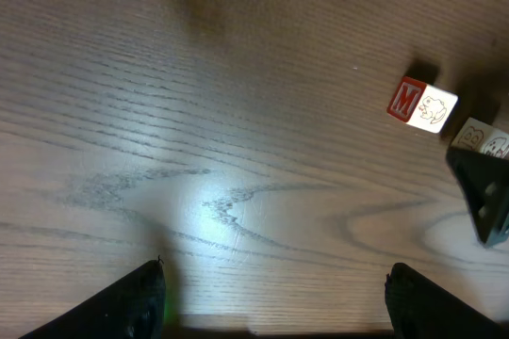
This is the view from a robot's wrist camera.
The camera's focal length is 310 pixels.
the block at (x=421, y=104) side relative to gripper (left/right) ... Right.
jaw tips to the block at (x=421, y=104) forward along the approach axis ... 6 inches.
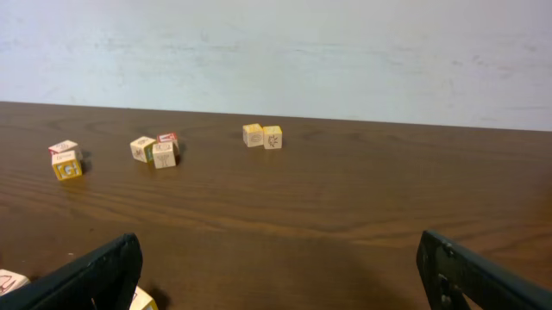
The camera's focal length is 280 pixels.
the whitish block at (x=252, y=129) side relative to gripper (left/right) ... Left.
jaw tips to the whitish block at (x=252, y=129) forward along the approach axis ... 15 inches.
